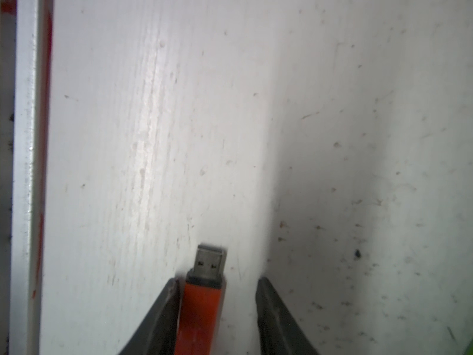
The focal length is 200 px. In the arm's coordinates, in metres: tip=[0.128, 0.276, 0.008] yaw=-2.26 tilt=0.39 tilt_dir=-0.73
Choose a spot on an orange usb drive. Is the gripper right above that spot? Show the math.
Orange usb drive: pixel (204, 280)
Going straight down, the gripper lands at: (220, 289)
Offset right in the image ~ -0.007 m
Offset up in the image ~ 0.007 m
Image right, in the arm's axes = (cos(yaw), sin(yaw)) = (cos(-2.26), sin(-2.26)) = (-0.636, -0.772)
Image up, in the arm's axes = (-sin(yaw), cos(yaw)) = (0.772, -0.636)
Move = offset right * image right + offset up * image up = -0.007 * (-0.636, -0.772) + 0.007 * (0.772, -0.636) = (0.010, 0.001) m
Goal = tip + move = (0.128, 0.276) + (0.010, 0.001) = (0.138, 0.277) m
Length of the move = sqrt(0.010**2 + 0.001**2) = 0.010 m
Lined up (within 0.02 m)? 0.010 < 0.02, so yes
